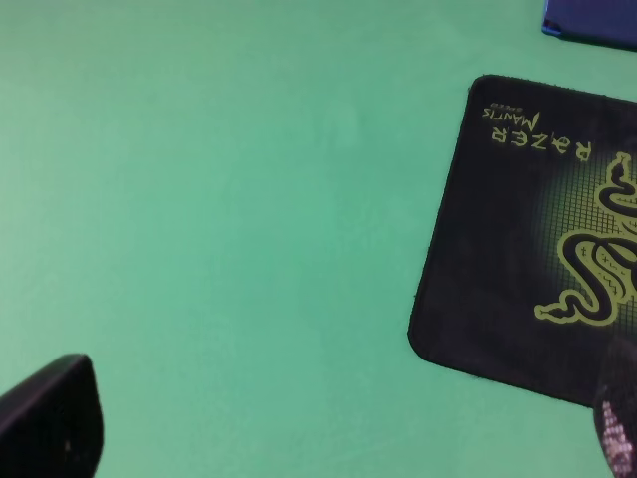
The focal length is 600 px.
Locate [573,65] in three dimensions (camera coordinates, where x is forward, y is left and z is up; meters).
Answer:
(0.488, -0.200, 0.142)

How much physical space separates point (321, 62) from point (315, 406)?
28.2cm

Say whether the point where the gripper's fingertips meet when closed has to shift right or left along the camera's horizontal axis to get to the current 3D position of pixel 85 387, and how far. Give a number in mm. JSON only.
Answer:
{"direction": "left", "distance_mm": 43}

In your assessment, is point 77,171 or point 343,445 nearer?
point 343,445

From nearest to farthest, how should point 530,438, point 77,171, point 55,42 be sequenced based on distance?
point 530,438 < point 77,171 < point 55,42

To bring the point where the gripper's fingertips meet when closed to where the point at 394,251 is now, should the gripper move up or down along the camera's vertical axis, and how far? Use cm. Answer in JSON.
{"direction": "up", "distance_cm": 2.4}

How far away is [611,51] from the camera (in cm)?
49.6

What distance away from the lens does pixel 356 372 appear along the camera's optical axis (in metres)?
0.360

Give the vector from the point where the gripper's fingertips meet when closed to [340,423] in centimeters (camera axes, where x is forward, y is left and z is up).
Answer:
(22.2, -0.6, -7.3)

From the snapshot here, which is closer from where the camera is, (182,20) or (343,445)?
(343,445)

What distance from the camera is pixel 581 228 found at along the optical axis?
40.7 centimetres

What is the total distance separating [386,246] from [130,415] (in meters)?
0.310

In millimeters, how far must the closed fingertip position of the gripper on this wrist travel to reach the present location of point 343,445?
231

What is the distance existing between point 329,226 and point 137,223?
133mm

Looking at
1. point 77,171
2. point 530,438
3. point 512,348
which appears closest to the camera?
point 530,438

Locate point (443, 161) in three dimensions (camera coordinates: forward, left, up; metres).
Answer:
(0.440, -0.087, 0.059)

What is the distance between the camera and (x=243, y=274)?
1.297ft

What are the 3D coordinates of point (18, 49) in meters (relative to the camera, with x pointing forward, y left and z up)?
(0.507, 0.254, 0.161)

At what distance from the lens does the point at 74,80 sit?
488 mm

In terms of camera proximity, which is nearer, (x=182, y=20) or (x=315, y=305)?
(x=315, y=305)

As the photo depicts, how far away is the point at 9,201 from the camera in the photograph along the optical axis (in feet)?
1.409

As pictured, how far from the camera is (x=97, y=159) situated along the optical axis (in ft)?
1.468

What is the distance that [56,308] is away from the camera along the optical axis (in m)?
0.387

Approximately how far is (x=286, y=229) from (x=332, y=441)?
5.65 inches

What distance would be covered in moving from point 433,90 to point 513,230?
0.453ft

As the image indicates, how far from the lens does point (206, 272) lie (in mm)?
397

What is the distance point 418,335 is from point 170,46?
0.318 meters
